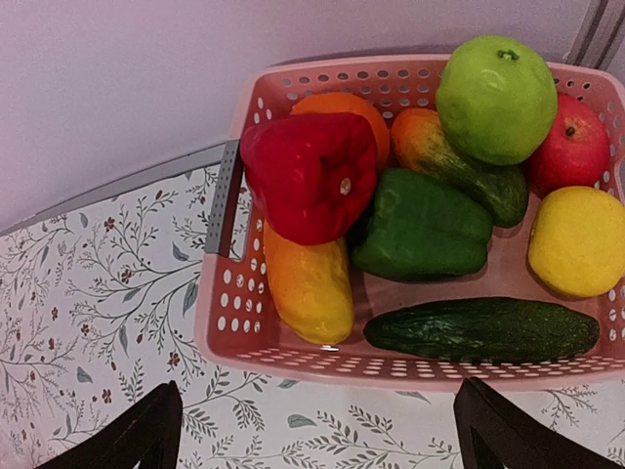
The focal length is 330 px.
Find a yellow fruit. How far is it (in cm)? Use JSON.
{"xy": [576, 254], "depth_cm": 15.5}
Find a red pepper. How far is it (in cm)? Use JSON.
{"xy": [311, 178], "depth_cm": 15.5}
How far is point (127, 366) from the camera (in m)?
0.28
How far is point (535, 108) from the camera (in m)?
0.14
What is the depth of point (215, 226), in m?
0.20
